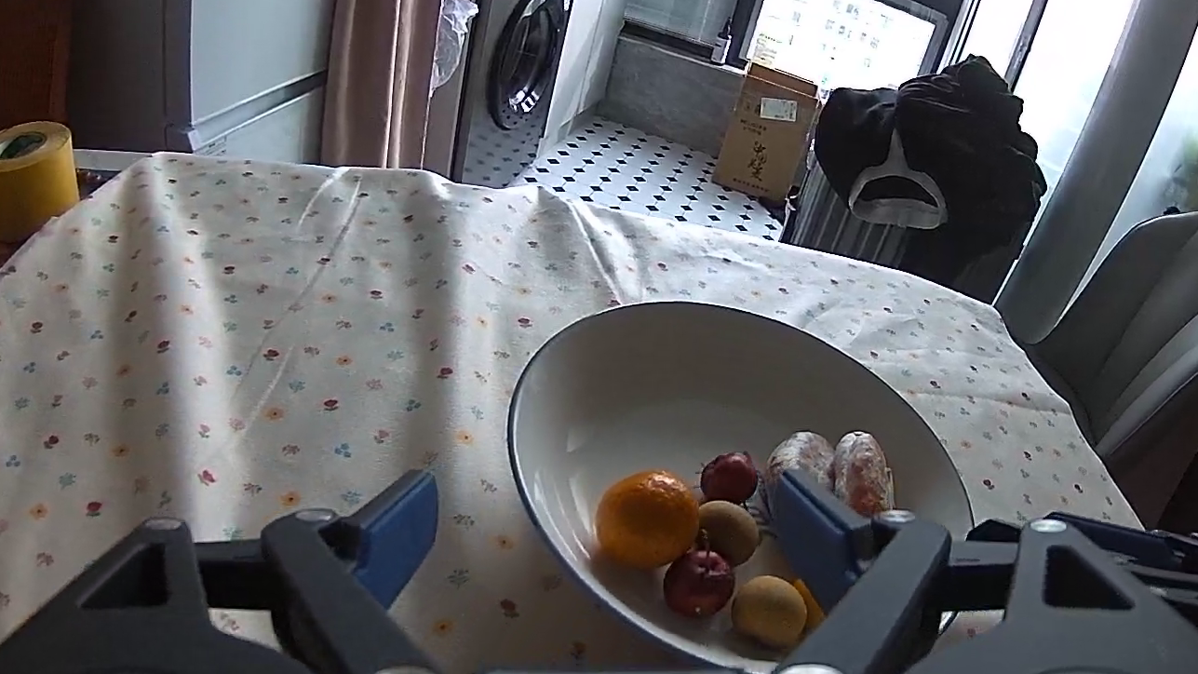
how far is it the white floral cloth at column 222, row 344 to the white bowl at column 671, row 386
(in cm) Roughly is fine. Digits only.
22
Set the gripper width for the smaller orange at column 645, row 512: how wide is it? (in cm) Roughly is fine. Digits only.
4
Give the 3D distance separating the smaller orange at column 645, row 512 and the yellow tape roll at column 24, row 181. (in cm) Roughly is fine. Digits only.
40
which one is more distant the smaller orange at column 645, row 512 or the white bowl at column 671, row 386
white bowl
